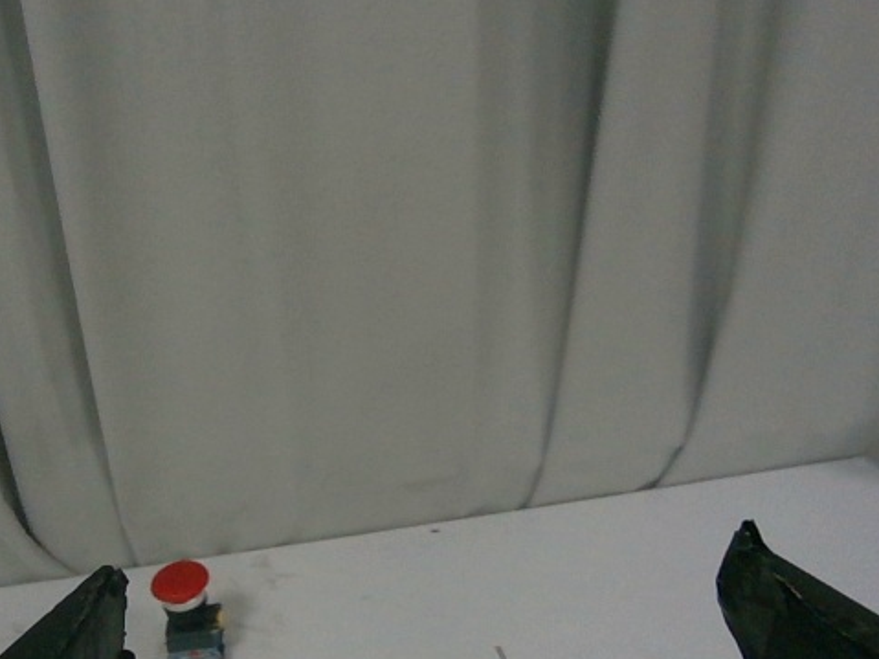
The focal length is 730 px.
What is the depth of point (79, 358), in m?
0.496
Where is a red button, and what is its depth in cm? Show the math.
Pixel: (180, 580)
Edge pixels: (155, 595), (205, 569)
Apparent span = sqrt((205 - 155)^2 + (595 - 569)^2) = 56 px
Real span: about 3.5 cm
Distance from the camera = focal length * real span / apparent span = 730 * 3.5 / 56 = 45.6 cm
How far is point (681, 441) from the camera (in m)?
0.598
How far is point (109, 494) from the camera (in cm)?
55.6
